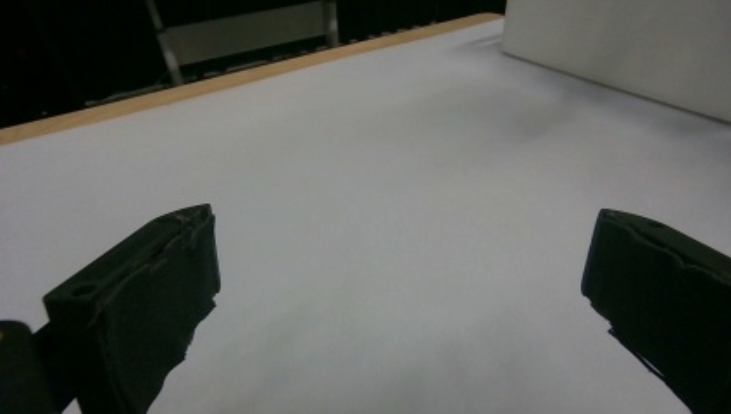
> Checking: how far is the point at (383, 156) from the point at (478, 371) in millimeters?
Somewhere around 178 millimeters.
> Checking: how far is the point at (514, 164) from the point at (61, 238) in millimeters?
Somewhere around 312 millimeters.
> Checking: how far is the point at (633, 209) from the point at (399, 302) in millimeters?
Somewhere around 172 millimeters.
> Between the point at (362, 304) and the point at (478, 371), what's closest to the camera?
The point at (478, 371) is closer to the camera.
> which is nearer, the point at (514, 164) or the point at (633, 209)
I'd say the point at (633, 209).
